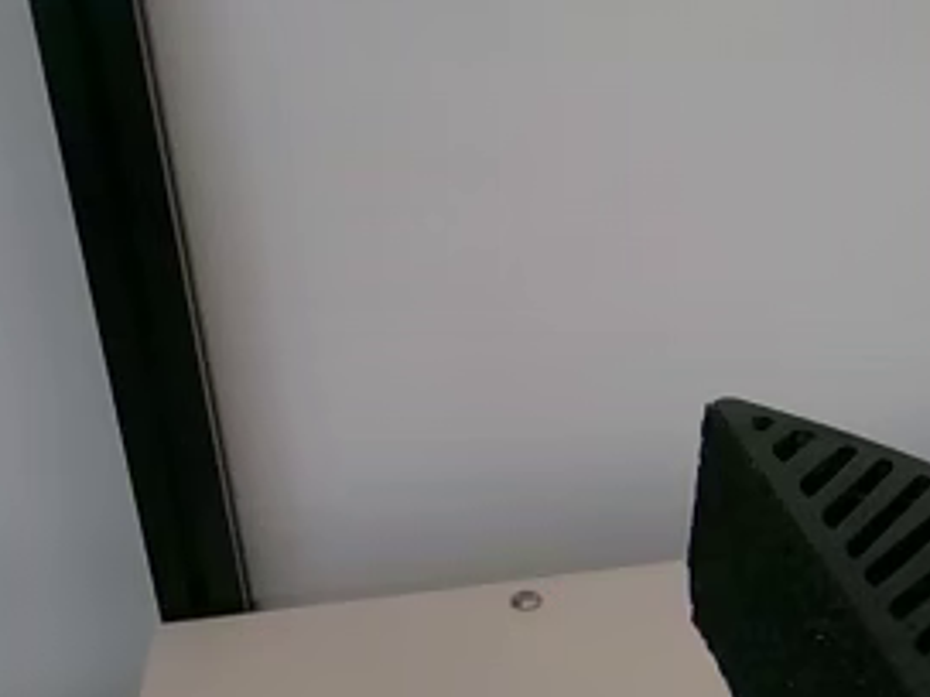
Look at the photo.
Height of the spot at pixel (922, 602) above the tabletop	0.264 metres
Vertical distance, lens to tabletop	0.319 metres
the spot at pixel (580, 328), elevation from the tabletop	0.100 metres
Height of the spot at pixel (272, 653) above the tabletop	0.000 metres
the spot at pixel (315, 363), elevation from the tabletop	0.099 metres
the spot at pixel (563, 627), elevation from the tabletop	0.000 metres
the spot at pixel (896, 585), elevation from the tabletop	0.266 metres
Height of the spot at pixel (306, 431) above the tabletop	0.066 metres
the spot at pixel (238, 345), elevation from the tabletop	0.112 metres
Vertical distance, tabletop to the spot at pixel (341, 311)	0.122 metres
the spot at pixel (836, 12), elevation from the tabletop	0.227 metres
